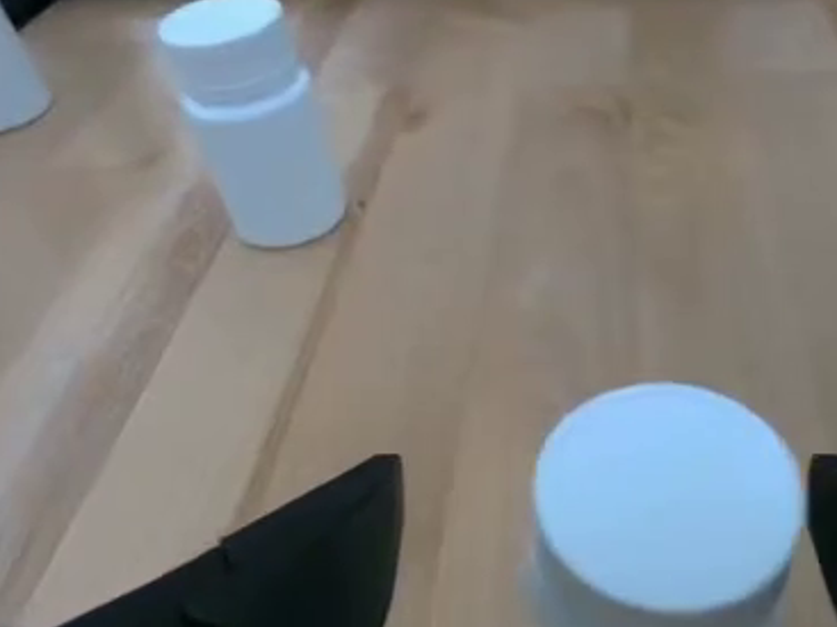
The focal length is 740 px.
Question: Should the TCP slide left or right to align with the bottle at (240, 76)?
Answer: Left.

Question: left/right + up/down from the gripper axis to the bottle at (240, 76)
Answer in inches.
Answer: 3.6 in left, then 2.2 in up.

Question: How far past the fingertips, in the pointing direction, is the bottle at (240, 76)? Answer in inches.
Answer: 4.8 in.

